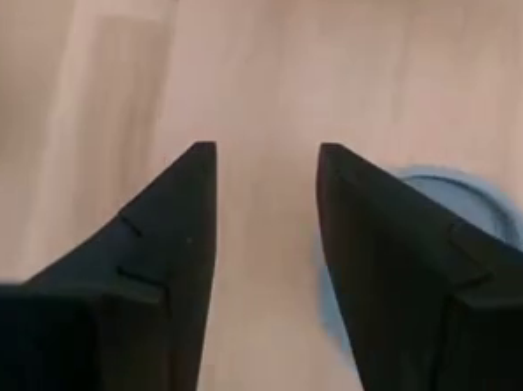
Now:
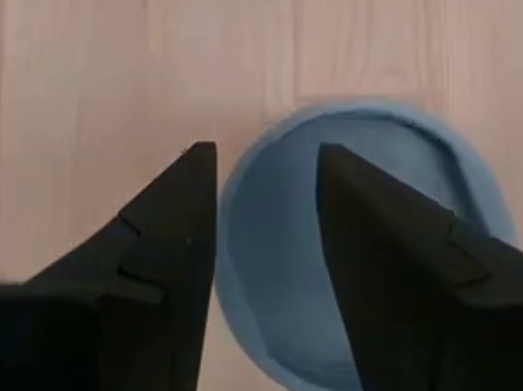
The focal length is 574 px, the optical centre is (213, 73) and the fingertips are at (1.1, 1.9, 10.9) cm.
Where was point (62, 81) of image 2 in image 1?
[205, 119]
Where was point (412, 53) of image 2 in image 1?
[492, 140]
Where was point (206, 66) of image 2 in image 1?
[321, 126]
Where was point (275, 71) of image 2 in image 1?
[376, 138]
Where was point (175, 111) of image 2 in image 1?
[294, 158]
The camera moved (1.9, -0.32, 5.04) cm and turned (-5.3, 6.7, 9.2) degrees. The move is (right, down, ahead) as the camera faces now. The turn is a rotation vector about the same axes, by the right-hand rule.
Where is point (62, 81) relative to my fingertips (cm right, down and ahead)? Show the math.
Same point in image 1: (205, 119)
Lens distortion: small
Without the rotation = (205, 119) rotated by (5.3, -6.7, -9.2) degrees = (141, 72)
Disparity in x = 141 - 62 = 79 px
Pixels from centre = 141 - 213 = -72 px
Depth = (focal length * move right - pixels from centre * move ahead) / disparity = (574 * 1.9 - (-72) * 5.04) / 79 = (1090.6 - (-362.88)) / 79 = 1453.48 / 79 = 18.4 cm
Right of the camera = (x - centre x) * depth / focal length = (62 - 213) * 18.4 / 574 = -4.8 cm
Down from the camera = (y - centre y) * depth / focal length = (81 - 73) * 18.4 / 574 = 0.3 cm
From the fingertips = (right, down, depth) - fingertips = (-4.8, 0.3, 18.4) - (1.1, 1.9, 10.9) = (-5.9, -1.6, 7.5) cm
If I closed now, would that point be between the fingertips? no
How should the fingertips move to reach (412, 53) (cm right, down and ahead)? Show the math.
Same point in image 1: (492, 140)
Lens distortion: small
Without the rotation = (492, 140) rotated by (5.3, -6.7, -9.2) degrees = (415, 47)
Disparity in y = 47 - 53 = -6 px, too small to triangulate
Estimated depth: about 18.1 cm
Right of the camera = (x - centre x) * depth / focal length = (412 - 213) * 18.1 / 574 = 6.3 cm
Down from the camera = (y - centre y) * depth / focal length = (53 - 73) * 18.1 / 574 = -0.6 cm
From the fingertips = (right, down, depth) - fingertips = (6.3, -0.6, 18.1) - (1.1, 1.9, 10.9) = (5.2, -2.5, 7.2) cm
If I closed now, would that point be between the fingertips? no
